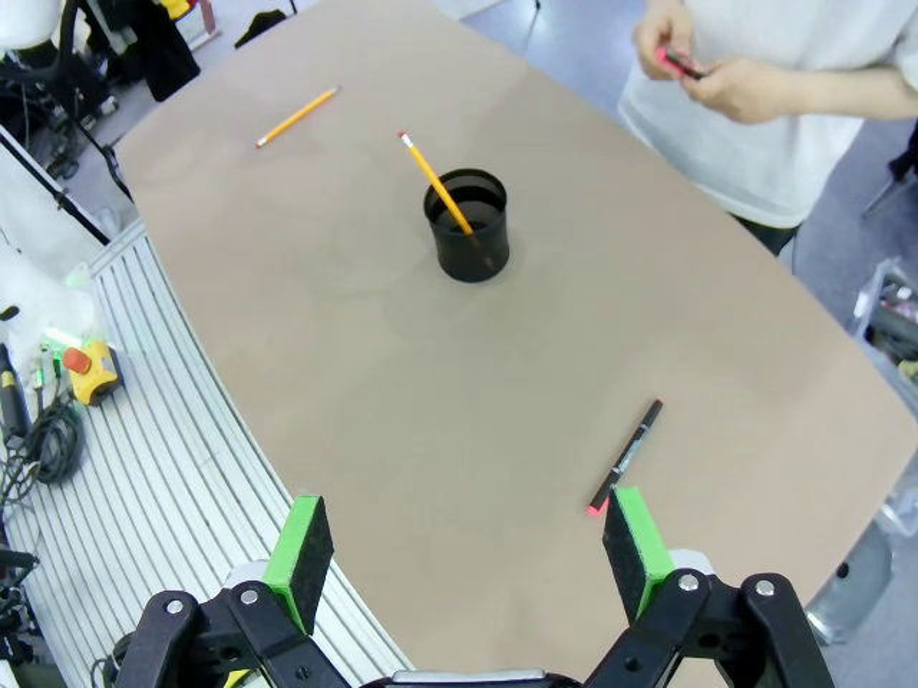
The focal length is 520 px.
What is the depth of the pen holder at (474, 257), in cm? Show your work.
Actual span ≈ 12.1 cm
Opposite edges: (463, 169), (469, 281)
Apparent span = √((469 − 463)² + (281 − 169)²) = 112 px
Distance = focal length × actual span / apparent span = 520 × 12.1 / 112 = 56.2 cm
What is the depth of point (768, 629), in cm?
7.3
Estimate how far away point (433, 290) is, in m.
0.58
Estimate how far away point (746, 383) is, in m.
0.50
